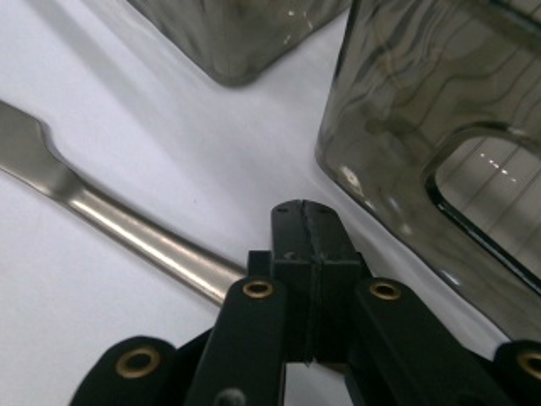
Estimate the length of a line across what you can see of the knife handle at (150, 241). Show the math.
Real size ≈ 1.1 cm
Endpoints: (142, 258), (160, 225)
Apparent size = √((160 - 142)² + (258 - 225)²) = 38 px
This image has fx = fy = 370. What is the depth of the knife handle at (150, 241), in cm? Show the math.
Distance from the camera = focal length × real size / apparent size = 370 × 1.1 / 38 = 10.7 cm
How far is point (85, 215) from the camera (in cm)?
11.4
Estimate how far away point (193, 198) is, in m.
0.12
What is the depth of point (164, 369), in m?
0.05
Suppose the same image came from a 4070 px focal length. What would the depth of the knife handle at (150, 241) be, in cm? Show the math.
Distance from the camera = focal length × real size / apparent size = 4070 × 1.1 / 38 = 117.8 cm
